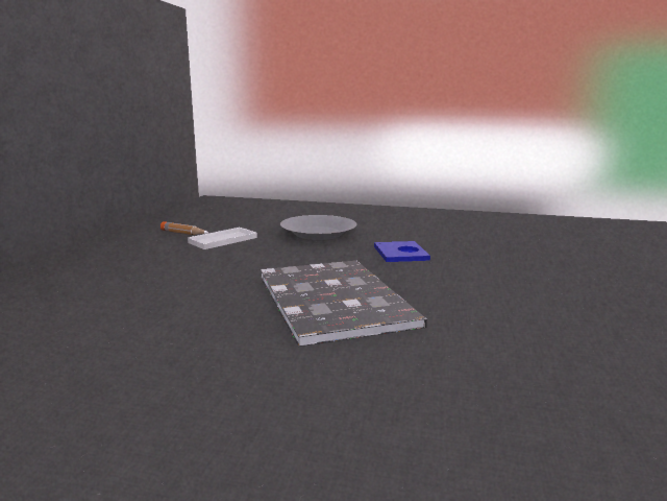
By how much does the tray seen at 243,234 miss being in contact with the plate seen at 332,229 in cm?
5
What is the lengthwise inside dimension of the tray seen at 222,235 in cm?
11
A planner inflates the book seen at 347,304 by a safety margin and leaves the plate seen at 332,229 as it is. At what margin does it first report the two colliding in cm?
13
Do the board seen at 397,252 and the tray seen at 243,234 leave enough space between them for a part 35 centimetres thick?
No
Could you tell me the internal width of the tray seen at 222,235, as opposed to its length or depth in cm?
5
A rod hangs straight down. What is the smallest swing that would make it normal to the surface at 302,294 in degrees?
0
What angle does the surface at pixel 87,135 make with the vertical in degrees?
0
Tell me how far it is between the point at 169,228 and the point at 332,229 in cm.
31
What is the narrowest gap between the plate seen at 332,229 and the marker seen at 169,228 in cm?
13
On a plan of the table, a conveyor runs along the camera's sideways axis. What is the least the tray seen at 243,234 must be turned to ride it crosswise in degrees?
45
